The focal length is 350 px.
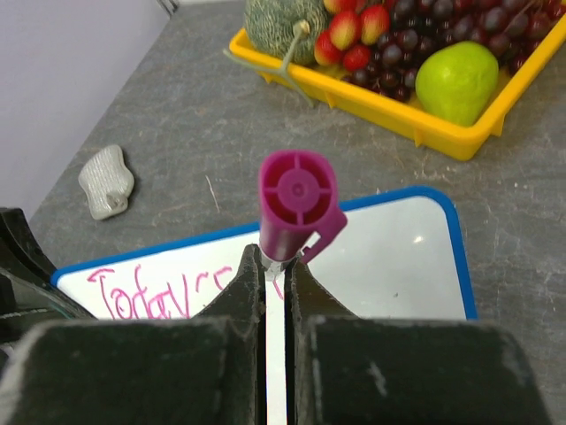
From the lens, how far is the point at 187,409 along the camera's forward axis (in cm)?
3.6

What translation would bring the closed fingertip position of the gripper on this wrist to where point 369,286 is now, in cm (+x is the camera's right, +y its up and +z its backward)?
(5.4, -2.5, -5.4)

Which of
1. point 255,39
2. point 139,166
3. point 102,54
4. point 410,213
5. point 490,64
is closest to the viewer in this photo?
point 410,213

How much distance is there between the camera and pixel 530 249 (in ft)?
0.949

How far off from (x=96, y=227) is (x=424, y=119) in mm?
488

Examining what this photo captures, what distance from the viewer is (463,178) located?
0.338 meters

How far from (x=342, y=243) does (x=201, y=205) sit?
299mm

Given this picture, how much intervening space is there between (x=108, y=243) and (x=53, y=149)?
1.066 ft

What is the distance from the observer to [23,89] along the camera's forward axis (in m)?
0.628

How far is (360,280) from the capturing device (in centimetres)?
20.4

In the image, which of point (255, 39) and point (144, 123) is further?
point (144, 123)

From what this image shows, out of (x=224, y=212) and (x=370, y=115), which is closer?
(x=370, y=115)

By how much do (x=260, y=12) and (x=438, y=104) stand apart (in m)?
0.238

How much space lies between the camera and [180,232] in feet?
1.509

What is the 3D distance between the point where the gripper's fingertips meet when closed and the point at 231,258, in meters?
0.088

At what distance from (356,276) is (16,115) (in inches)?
28.13

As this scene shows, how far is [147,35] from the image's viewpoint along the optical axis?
789 mm

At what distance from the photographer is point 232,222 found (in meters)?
0.430

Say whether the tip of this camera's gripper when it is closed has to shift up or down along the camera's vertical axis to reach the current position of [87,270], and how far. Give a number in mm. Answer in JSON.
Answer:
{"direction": "down", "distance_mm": 26}

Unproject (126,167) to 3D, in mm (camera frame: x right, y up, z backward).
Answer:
(-248, 72, -549)

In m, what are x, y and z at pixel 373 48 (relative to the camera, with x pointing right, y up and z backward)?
(0.111, 0.198, -0.412)

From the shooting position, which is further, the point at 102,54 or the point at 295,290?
the point at 102,54

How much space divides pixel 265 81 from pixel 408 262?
0.410m

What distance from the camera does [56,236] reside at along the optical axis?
57.0 cm

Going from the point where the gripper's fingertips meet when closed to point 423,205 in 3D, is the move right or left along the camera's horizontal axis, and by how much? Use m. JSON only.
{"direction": "right", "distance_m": 0.081}

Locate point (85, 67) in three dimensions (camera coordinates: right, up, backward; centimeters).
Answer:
(-40.3, 29.8, -70.2)

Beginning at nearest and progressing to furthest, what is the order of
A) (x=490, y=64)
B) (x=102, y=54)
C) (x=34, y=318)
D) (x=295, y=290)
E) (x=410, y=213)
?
(x=295, y=290)
(x=410, y=213)
(x=34, y=318)
(x=490, y=64)
(x=102, y=54)
